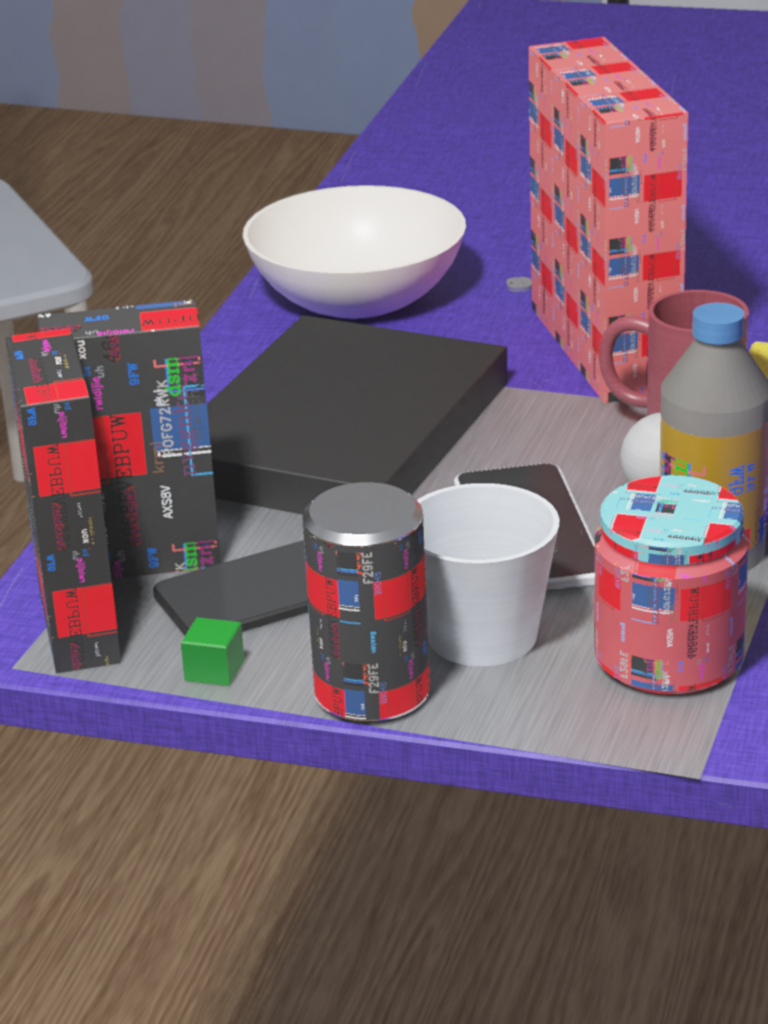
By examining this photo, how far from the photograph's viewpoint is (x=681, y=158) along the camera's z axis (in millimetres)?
1563

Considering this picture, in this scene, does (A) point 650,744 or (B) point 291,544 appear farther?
(B) point 291,544

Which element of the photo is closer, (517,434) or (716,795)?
(716,795)

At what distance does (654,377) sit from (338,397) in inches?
8.49

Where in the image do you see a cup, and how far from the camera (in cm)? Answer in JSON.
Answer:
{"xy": [491, 591], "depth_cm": 132.1}

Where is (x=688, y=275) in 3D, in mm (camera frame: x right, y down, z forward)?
(237, -184, 1823)

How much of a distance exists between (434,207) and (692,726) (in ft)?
2.147

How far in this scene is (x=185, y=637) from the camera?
1347 millimetres

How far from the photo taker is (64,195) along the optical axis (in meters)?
4.366

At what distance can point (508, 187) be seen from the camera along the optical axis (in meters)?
1.997

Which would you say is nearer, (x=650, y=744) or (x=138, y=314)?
(x=650, y=744)

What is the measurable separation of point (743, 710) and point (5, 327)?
213.6 cm

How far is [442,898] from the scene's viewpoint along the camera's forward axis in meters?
2.538

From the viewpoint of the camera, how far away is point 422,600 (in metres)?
1.293

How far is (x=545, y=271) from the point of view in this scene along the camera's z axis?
172.8 cm

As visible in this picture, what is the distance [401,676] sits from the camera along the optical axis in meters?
1.298

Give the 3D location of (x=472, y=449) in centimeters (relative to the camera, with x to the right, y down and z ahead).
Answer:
(6.0, -4.2, 158.9)

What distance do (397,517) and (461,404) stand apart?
33.8cm
